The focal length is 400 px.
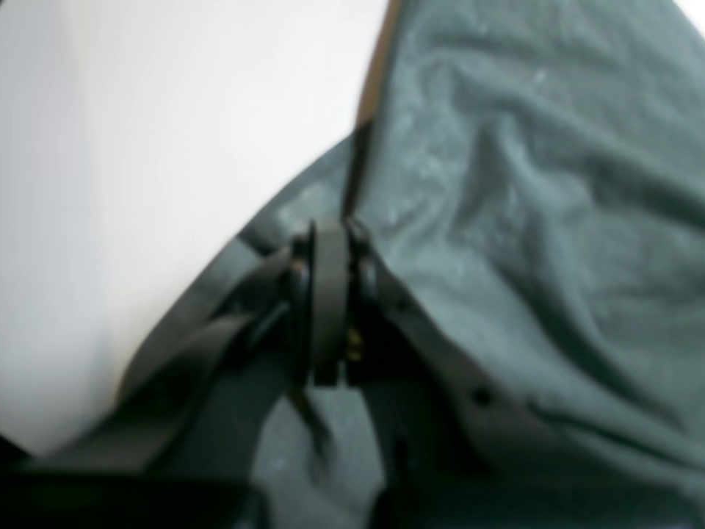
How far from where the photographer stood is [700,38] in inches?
7.98

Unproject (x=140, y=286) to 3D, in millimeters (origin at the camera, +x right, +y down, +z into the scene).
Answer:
(-103, 11, 185)

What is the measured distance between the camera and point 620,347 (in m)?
0.195

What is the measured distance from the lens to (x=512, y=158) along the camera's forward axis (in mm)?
195

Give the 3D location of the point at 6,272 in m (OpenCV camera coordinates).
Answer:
(-0.168, 0.004, 0.180)

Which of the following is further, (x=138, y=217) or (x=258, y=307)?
(x=138, y=217)

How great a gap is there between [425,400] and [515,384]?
0.445 feet

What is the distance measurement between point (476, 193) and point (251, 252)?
0.363 ft

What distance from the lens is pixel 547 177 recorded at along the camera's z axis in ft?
0.652

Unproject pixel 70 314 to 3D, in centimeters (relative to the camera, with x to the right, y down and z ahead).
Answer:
(-13.7, 2.4, 18.3)

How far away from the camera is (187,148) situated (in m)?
0.186

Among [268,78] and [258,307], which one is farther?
[268,78]

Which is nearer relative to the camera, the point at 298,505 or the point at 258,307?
the point at 258,307

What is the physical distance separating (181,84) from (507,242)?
171 mm

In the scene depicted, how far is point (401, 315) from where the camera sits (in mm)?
84

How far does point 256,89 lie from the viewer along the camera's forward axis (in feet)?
0.616

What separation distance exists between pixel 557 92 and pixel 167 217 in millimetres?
196

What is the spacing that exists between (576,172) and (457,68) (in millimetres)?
75

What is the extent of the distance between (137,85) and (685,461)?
1.033 ft

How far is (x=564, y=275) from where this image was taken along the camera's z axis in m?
0.189

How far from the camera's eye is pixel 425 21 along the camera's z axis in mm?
190
